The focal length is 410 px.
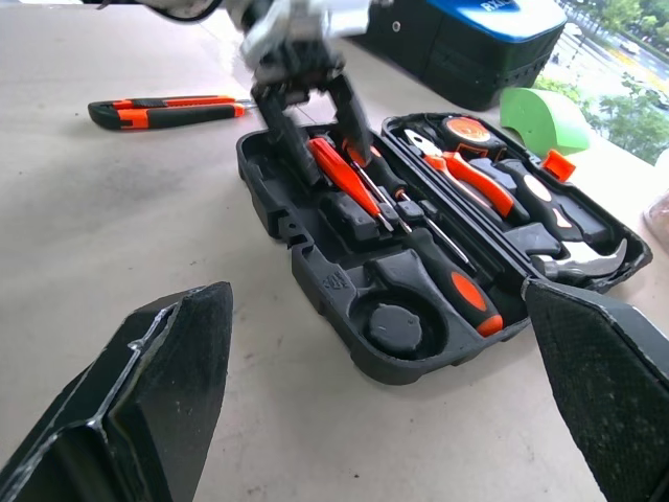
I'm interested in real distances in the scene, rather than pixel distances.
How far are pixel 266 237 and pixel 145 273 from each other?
0.082 metres

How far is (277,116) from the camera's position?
0.296 m

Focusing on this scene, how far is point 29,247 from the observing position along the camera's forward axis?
0.831ft

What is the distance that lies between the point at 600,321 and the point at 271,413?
0.559 feet

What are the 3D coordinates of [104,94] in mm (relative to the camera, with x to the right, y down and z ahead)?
(-218, -152, 391)

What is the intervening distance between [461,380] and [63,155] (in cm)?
33.5

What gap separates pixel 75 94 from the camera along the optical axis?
0.385m

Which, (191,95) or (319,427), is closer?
(319,427)

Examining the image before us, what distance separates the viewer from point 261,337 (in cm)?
23.7

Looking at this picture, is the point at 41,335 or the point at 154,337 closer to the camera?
the point at 154,337

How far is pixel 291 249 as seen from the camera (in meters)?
0.259

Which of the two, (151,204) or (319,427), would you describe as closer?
(319,427)

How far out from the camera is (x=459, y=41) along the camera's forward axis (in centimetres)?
47.1

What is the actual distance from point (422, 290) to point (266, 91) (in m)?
0.174

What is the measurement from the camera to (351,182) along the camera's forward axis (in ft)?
1.040

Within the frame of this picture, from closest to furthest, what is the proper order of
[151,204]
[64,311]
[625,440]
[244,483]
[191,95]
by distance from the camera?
1. [625,440]
2. [244,483]
3. [64,311]
4. [151,204]
5. [191,95]

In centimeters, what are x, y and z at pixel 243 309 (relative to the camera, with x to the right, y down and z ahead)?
(-5.3, 3.4, 24.8)

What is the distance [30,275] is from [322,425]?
19.0cm

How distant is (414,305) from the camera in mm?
252

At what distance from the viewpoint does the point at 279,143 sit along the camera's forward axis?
31.7 centimetres

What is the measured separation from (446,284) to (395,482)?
0.389 ft

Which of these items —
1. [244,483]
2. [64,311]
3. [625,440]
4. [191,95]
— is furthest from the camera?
[191,95]

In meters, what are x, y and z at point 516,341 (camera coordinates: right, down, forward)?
(0.120, 0.057, 0.264)
